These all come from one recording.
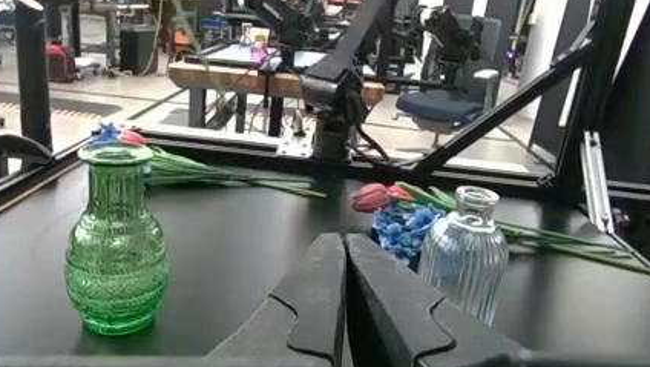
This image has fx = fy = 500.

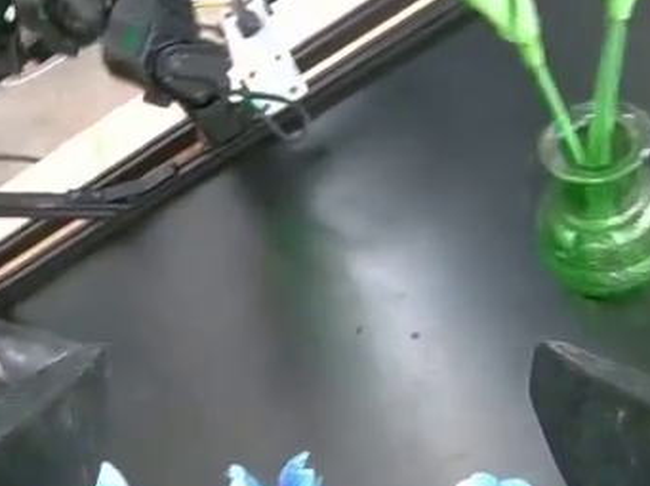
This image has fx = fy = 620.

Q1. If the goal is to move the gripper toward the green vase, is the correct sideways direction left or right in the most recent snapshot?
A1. right

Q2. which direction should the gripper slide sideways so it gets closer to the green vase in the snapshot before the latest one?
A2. left

